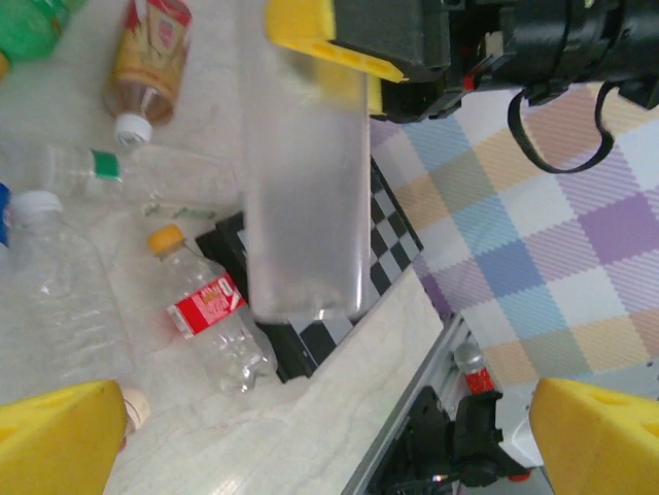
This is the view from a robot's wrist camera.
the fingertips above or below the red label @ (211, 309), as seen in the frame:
below
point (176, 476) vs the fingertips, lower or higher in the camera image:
lower
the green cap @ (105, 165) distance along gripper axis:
0.25 m
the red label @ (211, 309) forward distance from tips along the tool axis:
0.21 m
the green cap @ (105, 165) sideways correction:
left: 0.18 m
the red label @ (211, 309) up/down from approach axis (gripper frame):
down: 0.12 m
